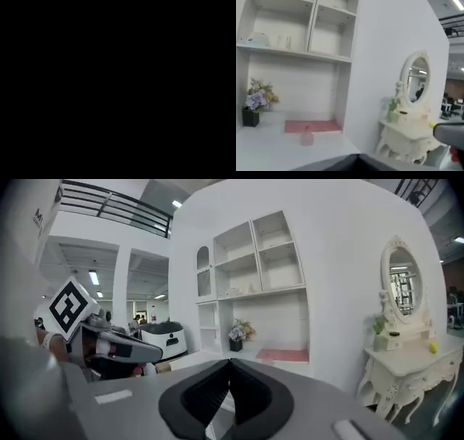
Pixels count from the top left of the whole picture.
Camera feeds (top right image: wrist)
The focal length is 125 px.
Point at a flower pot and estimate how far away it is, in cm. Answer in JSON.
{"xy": [253, 103], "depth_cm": 66.7}
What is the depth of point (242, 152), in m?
0.475
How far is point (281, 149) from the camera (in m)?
0.587
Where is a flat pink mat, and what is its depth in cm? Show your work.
Position in the image: (313, 127)
Endpoints: (285, 126), (338, 126)
Apparent size = 338 - 285 = 53 px
Real size ≈ 40.5 cm
Depth = focal length * real size / apparent size = 125 * 40.5 / 53 = 95.5 cm
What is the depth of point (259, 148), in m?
0.547
